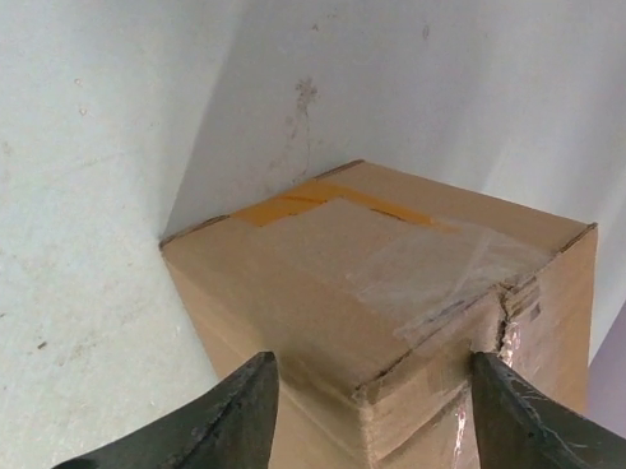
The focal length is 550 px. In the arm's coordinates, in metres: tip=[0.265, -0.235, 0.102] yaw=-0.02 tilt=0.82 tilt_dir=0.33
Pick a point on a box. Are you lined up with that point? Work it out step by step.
Box: at (384, 273)
Spot straight below the gripper: (373, 364)
Error right in the picture: about 0.019 m
Error up in the picture: about 0.013 m
Picture right, in the arm's axes = (cos(yaw), sin(yaw)) = (cos(-0.02), sin(-0.02)) = (1.000, -0.020)
Picture up, in the arm's axes = (-sin(yaw), cos(yaw)) = (0.020, 1.000)
Move = error right * picture right + error up * picture up = 0.019 * (1.000, -0.020) + 0.013 * (0.020, 1.000) = (0.019, 0.013) m
Target = tip + move = (0.265, -0.235) + (0.019, 0.013) = (0.284, -0.222) m
Distance to move = sqrt(0.019^2 + 0.013^2) = 0.023 m
Lined up (within 0.02 m)? 0.023 >= 0.02, so no
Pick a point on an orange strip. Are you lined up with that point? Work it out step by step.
Orange strip: at (313, 193)
Spot straight below the gripper: (373, 364)
Error right in the picture: about 0.047 m (as if seen from straight overhead; perspective puts the point's pixel left of the landing spot)
Error up in the picture: about 0.008 m
Picture right, in the arm's axes = (cos(yaw), sin(yaw)) = (cos(-0.02), sin(-0.02)) = (1.000, -0.020)
Picture up, in the arm's axes = (-sin(yaw), cos(yaw)) = (0.020, 1.000)
Move = error right * picture right + error up * picture up = 0.047 * (1.000, -0.020) + 0.008 * (0.020, 1.000) = (0.047, 0.007) m
Target = tip + move = (0.265, -0.235) + (0.047, 0.007) = (0.312, -0.228) m
Distance to move = sqrt(0.047^2 + 0.007^2) = 0.048 m
Lined up (within 0.02 m)? 0.048 >= 0.02, so no
